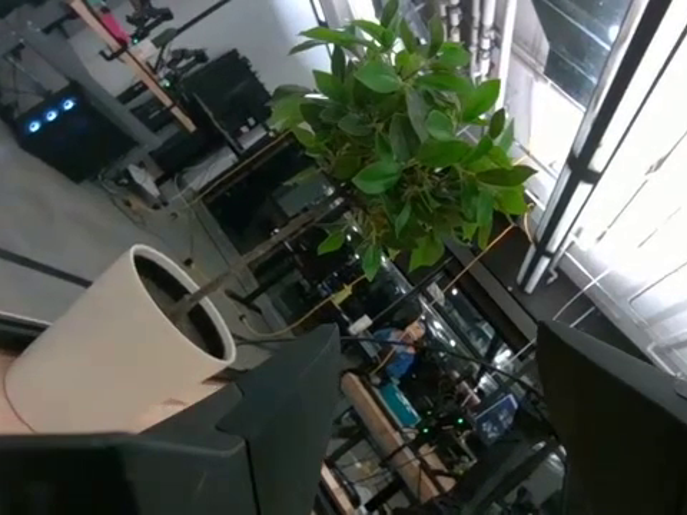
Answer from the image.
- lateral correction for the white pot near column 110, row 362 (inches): 9.1 left
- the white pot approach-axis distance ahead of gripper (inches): 8.4
